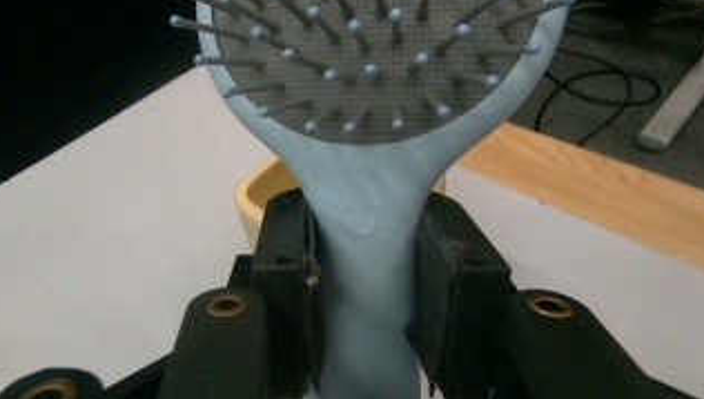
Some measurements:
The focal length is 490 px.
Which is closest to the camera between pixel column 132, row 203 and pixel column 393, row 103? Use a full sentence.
Of pixel column 132, row 203 and pixel column 393, row 103, the one in front from the camera's view is pixel column 393, row 103.
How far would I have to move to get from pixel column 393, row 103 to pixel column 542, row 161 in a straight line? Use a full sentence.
The actual distance between pixel column 393, row 103 and pixel column 542, row 161 is close to 14.9 inches.
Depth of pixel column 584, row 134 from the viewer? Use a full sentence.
Along the camera's viewing axis, pixel column 584, row 134 is 53.5 inches out.
